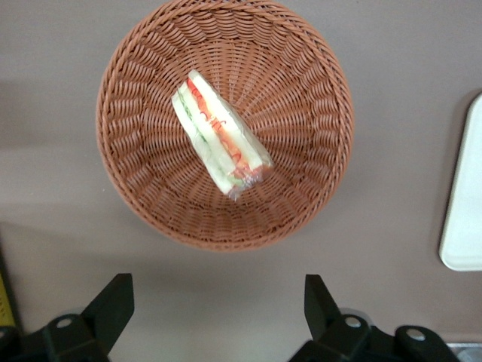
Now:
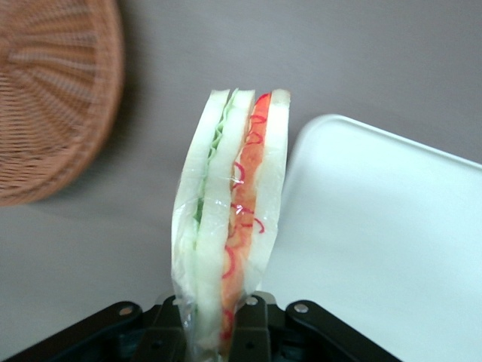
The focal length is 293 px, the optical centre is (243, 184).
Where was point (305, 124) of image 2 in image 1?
[470, 101]
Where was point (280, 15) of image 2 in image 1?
[436, 27]
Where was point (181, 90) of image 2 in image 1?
[368, 110]
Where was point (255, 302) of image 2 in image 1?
on the gripper
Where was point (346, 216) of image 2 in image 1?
out of view
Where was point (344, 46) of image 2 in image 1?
out of view
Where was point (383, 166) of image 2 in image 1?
out of view
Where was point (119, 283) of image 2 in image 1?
[342, 271]
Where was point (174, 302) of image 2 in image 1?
on the gripper
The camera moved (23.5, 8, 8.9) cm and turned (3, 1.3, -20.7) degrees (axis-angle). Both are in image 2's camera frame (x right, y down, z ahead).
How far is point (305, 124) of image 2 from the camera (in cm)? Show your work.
In image 1: (470, 101)
Lens distortion: small
Without the rotation = (470, 101) rotated by (-3, -1.3, 20.7) degrees = (470, 200)
Parallax in x = 470 - 305 = 165 px
Pixels from centre = 470 - 243 = 227 px
Depth = (focal length × move right - pixels from centre × move ahead) / parallax = (293 × 23.5 - 227 × 8.9) / 165 = (6885.5 - 2020.3) / 165 = 4865.2 / 165 = 29.5 cm
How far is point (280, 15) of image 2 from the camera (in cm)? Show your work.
In image 1: (436, 27)
Lens distortion: small
Without the rotation = (436, 27) rotated by (-3, -1.3, 20.7) degrees = (462, 122)
Parallax in x = 462 - 280 = 182 px
Pixels from centre = 462 - 243 = 219 px
Depth = (focal length × move right - pixels from centre × move ahead) / parallax = (293 × 23.5 - 219 × 8.9) / 182 = (6885.5 - 1949.1) / 182 = 4936.4 / 182 = 27.1 cm
